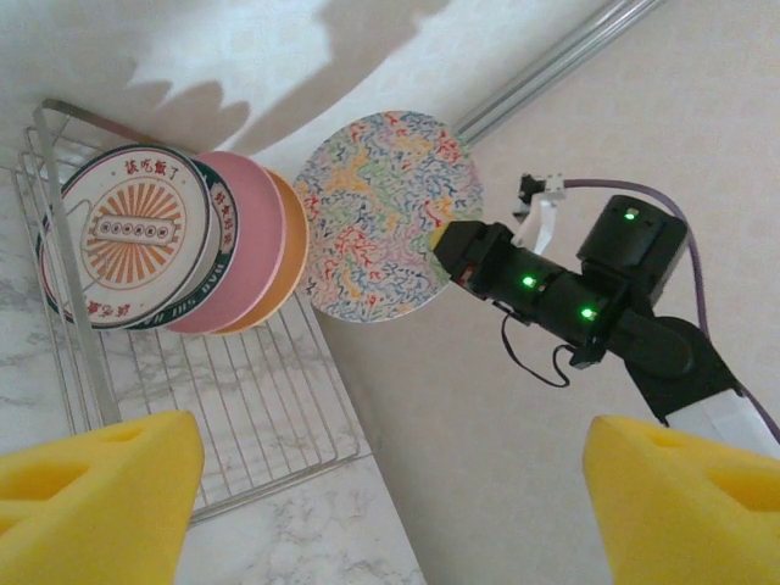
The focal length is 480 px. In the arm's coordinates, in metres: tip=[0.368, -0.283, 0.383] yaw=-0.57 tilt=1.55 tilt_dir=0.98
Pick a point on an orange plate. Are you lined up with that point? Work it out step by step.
Orange plate: pixel (296, 246)
Going straight down, the gripper lands: below the image
Error right in the image ≈ 0.044 m
Error up in the image ≈ 0.375 m
Image right, in the arm's axes = (cos(yaw), sin(yaw)) = (cos(-0.57), sin(-0.57)) = (0.842, -0.540)
Image up, in the arm's axes = (-sin(yaw), cos(yaw)) = (0.540, 0.842)
Move = error right × image right + error up × image up = 0.044 × (0.842, -0.540) + 0.375 × (0.540, 0.842) = (0.240, 0.292) m
New position = tip + move = (0.368, -0.283) + (0.240, 0.292) = (0.608, 0.009) m
Length of the move = √(0.240² + 0.292²) = 0.378 m
Lined up (within 0.02 m)? 0.378 ≥ 0.02, so no
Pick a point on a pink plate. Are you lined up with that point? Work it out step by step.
Pink plate: pixel (252, 268)
Going straight down, the gripper lands: below the image
Error right in the image ≈ 0.024 m
Error up in the image ≈ 0.334 m
Image right, in the arm's axes = (cos(yaw), sin(yaw)) = (cos(-0.57), sin(-0.57)) = (0.842, -0.540)
Image up, in the arm's axes = (-sin(yaw), cos(yaw)) = (0.540, 0.842)
Move = error right × image right + error up × image up = 0.024 × (0.842, -0.540) + 0.334 × (0.540, 0.842) = (0.201, 0.268) m
New position = tip + move = (0.368, -0.283) + (0.201, 0.268) = (0.569, -0.015) m
Length of the move = √(0.201² + 0.268²) = 0.335 m
Lined up (within 0.02 m)? 0.335 ≥ 0.02, so no
